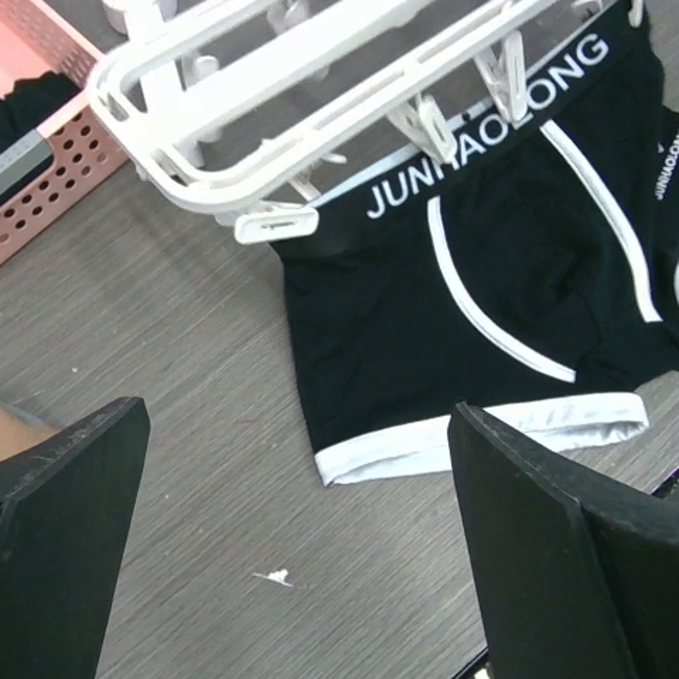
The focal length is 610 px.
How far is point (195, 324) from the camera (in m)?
0.407
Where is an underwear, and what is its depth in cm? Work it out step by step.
Position in the image: (509, 279)
Endpoints: (449, 164), (628, 437)
Size in the image = sqrt((628 - 449)^2 + (437 - 164)^2) = 326 px
Actual size: about 19.7 cm
Distance from the camera = focal length * actual size / size in the image = 610 * 19.7 / 326 = 36.9 cm
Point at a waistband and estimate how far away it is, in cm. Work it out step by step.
Position in the image: (360, 211)
Endpoints: (451, 119), (480, 164)
Size in the image = sqrt((480 - 451)^2 + (164 - 119)^2) = 54 px
Actual size: about 3.4 cm
Distance from the camera = focal length * actual size / size in the image = 610 * 3.4 / 54 = 38.4 cm
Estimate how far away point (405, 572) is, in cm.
34.5
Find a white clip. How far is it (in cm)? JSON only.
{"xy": [418, 119], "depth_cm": 33.9}
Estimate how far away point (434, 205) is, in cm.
39.4
